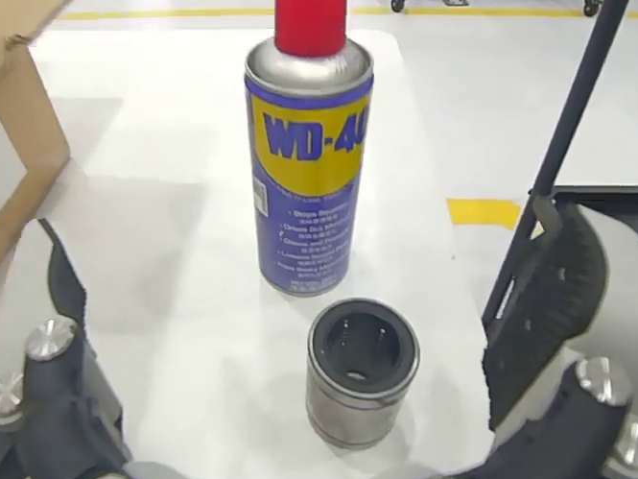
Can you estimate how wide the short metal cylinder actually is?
1.9in

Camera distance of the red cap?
7.8in

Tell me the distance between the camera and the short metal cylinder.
8.6in

